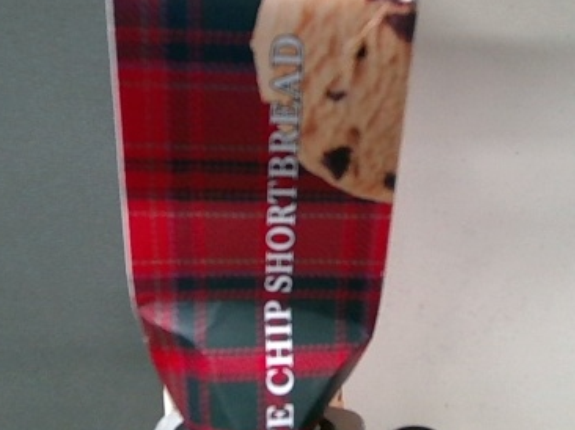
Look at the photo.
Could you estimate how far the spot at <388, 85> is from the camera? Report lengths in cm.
About 7.7cm from the camera.

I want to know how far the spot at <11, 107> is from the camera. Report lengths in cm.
The depth is 21.3cm.

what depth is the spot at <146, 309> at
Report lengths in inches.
Somewhere near 3.5in.

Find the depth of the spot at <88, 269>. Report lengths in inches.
The camera is 9.0in from the spot at <88, 269>.

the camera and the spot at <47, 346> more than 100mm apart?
Yes.

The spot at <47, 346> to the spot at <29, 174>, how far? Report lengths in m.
It's about 0.067m.

